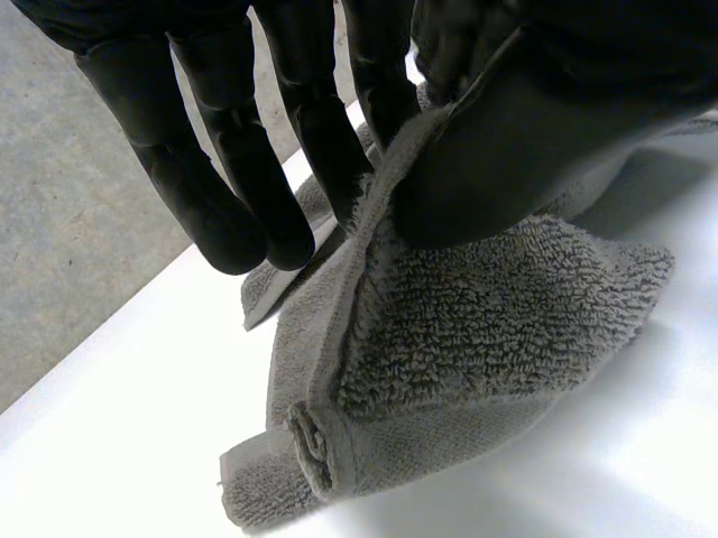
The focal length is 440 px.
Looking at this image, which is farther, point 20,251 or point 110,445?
point 20,251

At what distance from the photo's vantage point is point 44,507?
1.435ft

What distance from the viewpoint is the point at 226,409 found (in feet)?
1.446

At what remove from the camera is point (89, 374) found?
59.2 centimetres

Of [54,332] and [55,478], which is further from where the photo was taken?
[54,332]

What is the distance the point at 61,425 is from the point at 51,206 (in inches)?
12.41

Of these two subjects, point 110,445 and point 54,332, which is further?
point 54,332

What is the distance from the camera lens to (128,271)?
2.328ft

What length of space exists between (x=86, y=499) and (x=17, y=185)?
1.465ft

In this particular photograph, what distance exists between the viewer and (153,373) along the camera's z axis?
53.6 centimetres

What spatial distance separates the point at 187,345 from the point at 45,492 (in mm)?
200

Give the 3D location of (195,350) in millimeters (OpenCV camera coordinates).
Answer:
(-199, 94, 533)

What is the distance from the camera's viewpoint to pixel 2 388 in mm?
640

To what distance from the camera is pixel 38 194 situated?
0.628 meters

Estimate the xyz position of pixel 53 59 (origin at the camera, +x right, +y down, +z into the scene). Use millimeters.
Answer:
(-430, -299, 612)

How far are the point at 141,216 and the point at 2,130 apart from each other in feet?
0.669

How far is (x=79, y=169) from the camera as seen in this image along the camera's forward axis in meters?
0.650
